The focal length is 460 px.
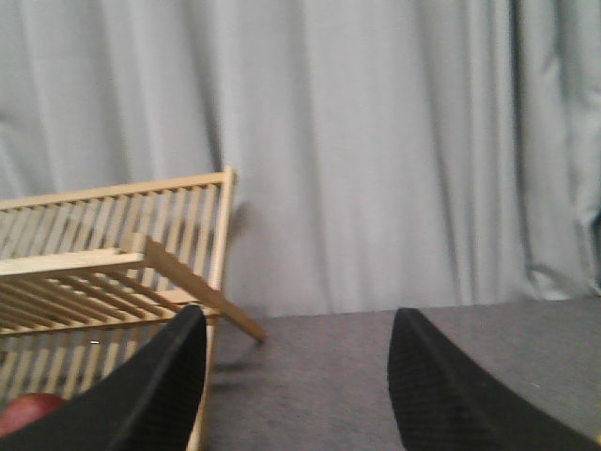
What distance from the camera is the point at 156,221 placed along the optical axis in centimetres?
63.8

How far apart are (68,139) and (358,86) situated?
1.494 ft

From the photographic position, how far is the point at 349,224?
732 millimetres

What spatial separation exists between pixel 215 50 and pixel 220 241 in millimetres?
287

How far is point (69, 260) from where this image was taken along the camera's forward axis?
37.1 cm

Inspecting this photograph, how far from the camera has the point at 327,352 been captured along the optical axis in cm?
65.2

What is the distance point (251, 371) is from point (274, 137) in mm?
333

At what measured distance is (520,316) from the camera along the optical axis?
2.190 feet

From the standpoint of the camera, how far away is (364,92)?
0.663m

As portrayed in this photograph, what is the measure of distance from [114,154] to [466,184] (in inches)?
21.67

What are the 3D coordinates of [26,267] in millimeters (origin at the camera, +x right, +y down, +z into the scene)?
(-220, 49, 376)

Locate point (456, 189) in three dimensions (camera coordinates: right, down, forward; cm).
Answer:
(23.2, -2.6, 69.1)

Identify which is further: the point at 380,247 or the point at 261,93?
the point at 380,247

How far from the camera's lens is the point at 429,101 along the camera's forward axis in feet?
2.166

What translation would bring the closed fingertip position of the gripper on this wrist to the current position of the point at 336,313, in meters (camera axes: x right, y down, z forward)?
(0.058, 0.141, 0.638)

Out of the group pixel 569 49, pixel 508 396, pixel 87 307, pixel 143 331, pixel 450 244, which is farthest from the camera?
pixel 450 244

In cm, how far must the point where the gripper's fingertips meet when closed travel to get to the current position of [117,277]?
32.6

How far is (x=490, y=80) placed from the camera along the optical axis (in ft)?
2.012

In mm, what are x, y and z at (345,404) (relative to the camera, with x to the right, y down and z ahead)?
(52, 233, 550)

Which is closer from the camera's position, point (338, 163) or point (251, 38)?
point (251, 38)

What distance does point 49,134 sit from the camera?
0.724 m

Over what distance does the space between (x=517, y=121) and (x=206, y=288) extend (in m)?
0.464

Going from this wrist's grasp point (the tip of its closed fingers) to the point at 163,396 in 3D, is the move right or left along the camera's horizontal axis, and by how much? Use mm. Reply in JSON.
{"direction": "left", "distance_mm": 23}

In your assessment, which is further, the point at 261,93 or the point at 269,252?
the point at 269,252

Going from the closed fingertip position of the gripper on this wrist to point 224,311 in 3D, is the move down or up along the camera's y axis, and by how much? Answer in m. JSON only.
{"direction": "down", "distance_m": 0.089}

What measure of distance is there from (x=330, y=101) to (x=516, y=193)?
0.963ft

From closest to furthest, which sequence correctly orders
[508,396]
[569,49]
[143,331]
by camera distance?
[508,396] → [143,331] → [569,49]
